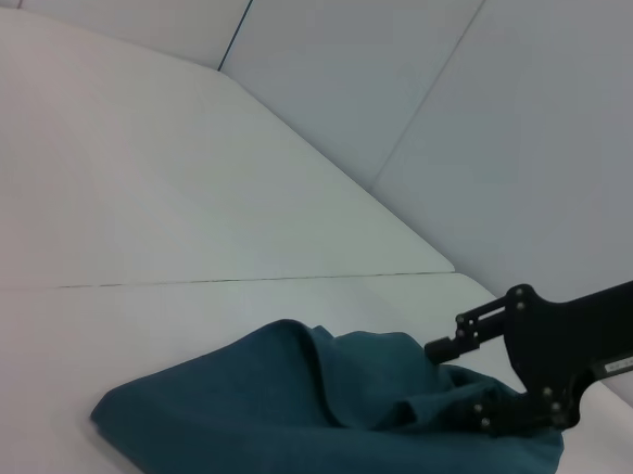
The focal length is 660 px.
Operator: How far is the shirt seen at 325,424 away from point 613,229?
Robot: About 54.0 cm.
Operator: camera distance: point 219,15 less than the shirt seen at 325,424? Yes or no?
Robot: no
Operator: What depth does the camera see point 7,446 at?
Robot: About 30.7 cm.
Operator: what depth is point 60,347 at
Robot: Approximately 38.1 cm.
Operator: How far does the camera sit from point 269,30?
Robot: Roughly 113.2 cm.
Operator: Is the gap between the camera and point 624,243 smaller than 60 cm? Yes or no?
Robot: no
